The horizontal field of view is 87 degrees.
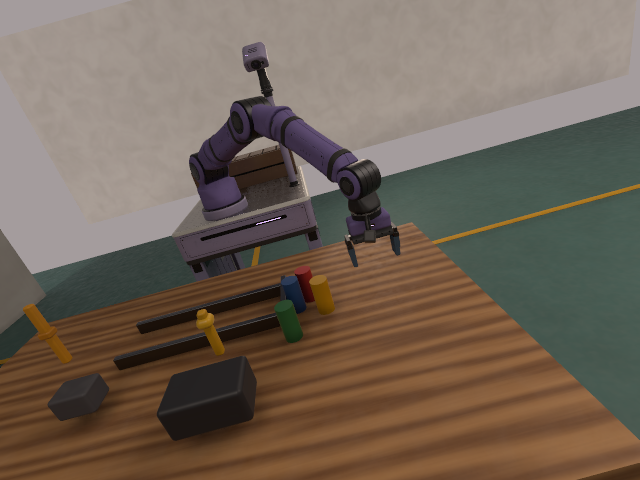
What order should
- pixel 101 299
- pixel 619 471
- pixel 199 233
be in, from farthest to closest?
pixel 101 299
pixel 199 233
pixel 619 471

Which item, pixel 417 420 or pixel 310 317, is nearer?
pixel 417 420

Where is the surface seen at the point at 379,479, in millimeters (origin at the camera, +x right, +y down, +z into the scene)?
(92, 370, 519)

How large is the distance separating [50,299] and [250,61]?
12.661 feet

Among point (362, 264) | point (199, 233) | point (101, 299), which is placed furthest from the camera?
point (101, 299)

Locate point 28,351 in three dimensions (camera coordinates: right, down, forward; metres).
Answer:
(-1.010, 0.386, 1.164)

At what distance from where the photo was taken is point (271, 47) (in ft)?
20.02

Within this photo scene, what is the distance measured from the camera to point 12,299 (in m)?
3.41

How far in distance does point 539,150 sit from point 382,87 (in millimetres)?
3442

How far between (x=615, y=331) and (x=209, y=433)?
1796mm

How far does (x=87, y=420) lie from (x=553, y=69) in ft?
28.92

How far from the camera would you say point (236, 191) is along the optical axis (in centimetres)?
137.7

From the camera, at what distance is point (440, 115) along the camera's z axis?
6.87 meters

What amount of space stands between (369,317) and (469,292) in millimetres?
263

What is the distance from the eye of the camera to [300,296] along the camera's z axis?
952 mm

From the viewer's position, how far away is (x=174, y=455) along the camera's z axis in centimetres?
64.8

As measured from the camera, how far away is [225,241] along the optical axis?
135.9 centimetres

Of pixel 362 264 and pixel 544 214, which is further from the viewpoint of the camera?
pixel 544 214

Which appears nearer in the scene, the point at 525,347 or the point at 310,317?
the point at 525,347

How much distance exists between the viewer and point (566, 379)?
1.928 ft

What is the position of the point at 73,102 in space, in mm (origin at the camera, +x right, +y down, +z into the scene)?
(-4488, -2503, 6120)

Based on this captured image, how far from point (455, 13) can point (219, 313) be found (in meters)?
7.32

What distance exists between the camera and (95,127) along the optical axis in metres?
6.31
